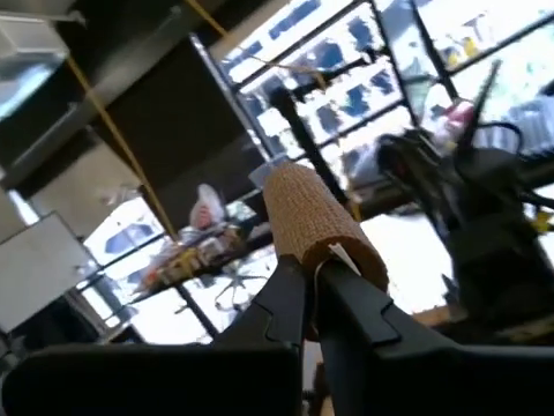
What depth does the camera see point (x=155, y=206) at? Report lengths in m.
3.99 m
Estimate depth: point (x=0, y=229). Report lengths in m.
4.23 m
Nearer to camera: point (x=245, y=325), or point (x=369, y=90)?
point (x=245, y=325)
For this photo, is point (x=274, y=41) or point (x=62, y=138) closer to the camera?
point (x=274, y=41)
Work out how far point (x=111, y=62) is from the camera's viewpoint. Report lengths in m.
3.55 m
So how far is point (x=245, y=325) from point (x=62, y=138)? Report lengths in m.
4.58 m
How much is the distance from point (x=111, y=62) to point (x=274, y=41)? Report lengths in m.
1.60 m
